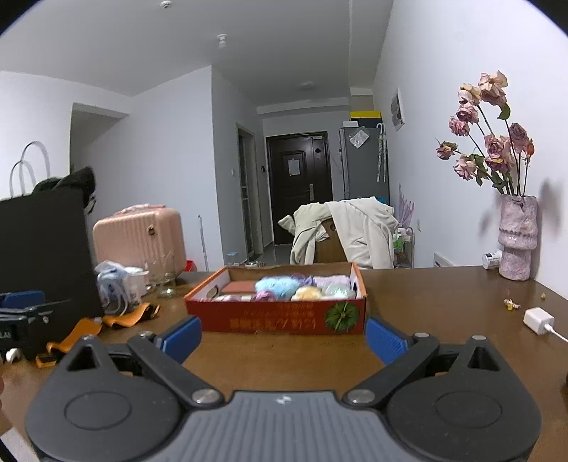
Measured from the camera, pixel 279,125 is 457 centimeters away.
The camera sees pixel 151,179 at a depth of 296 centimeters.
Between pixel 282,146 and pixel 182,316, the greater distance from the camera belongs to pixel 282,146.
Between pixel 318,137 and pixel 194,71, the object deeper in the scene is pixel 318,137.
In camera coordinates, pixel 395,146 has a depth of 235 centimeters.
